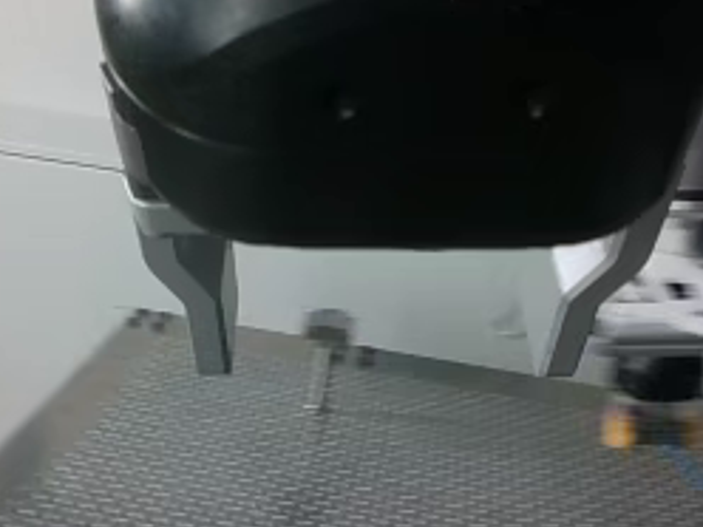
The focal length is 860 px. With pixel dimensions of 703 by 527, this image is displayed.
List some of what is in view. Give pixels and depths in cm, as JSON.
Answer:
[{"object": "post", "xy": [321, 361], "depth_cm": 83.1}]

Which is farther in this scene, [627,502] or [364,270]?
[364,270]

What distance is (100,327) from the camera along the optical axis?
1562 mm

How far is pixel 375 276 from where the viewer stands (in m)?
1.44

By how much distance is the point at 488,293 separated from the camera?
4.670ft

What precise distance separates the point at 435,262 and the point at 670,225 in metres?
0.80

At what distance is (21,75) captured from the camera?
1.64 metres

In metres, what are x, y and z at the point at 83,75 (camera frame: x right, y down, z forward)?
(-0.503, -0.353, 1.626)

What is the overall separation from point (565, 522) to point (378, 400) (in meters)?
0.23

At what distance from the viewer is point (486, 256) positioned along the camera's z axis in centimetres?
140.2

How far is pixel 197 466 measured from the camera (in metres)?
0.73

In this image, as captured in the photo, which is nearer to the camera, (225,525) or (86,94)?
(225,525)

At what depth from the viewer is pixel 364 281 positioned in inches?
57.03

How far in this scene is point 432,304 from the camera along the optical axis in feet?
4.75

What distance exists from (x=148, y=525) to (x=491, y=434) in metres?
0.35

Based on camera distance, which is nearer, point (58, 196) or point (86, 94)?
point (58, 196)

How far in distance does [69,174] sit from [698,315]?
1.15 metres

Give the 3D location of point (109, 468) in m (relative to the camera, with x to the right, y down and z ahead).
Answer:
(-0.206, 0.174, 0.717)
